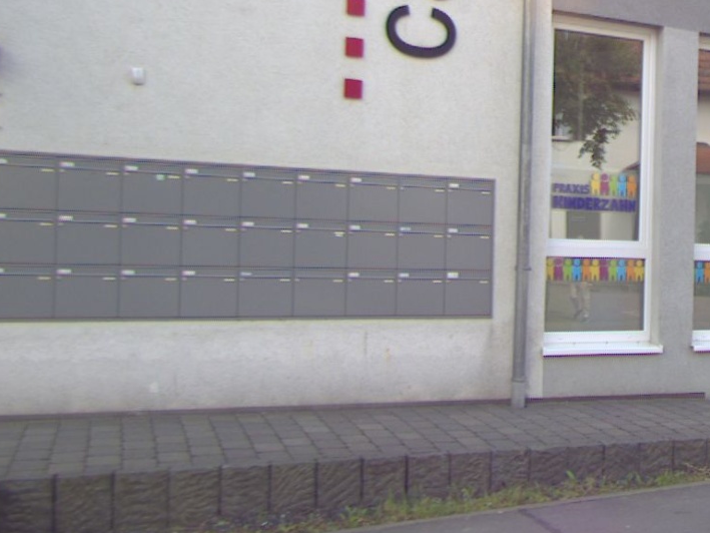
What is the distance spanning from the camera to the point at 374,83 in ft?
24.3

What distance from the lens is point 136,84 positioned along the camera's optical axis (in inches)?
278

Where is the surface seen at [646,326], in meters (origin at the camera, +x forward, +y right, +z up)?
(8.11, 2.44, -0.50)

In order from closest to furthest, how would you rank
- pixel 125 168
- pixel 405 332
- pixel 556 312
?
pixel 125 168, pixel 405 332, pixel 556 312

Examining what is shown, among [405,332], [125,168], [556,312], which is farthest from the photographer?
[556,312]

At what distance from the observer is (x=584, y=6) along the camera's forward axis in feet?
25.3

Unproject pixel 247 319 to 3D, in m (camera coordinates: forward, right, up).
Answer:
(7.25, -0.70, -0.35)

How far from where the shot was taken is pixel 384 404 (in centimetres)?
746

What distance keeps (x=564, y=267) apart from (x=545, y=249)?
246mm

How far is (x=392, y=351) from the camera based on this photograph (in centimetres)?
749

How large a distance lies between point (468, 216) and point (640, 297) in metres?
1.73

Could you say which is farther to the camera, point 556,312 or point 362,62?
point 556,312

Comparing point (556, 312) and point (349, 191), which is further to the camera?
point (556, 312)

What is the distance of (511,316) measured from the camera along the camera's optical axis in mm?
7569

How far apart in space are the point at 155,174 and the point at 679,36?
426cm

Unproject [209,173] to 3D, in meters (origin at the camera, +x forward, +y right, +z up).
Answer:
(7.14, -0.94, 0.61)

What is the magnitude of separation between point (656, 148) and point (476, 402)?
2525 mm

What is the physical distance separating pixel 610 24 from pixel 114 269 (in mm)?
4200

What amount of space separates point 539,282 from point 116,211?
312cm

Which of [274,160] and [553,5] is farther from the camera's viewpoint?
[553,5]

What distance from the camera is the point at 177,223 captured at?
7109 mm

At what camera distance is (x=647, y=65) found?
8027mm

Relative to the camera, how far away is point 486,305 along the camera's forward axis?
7.64m
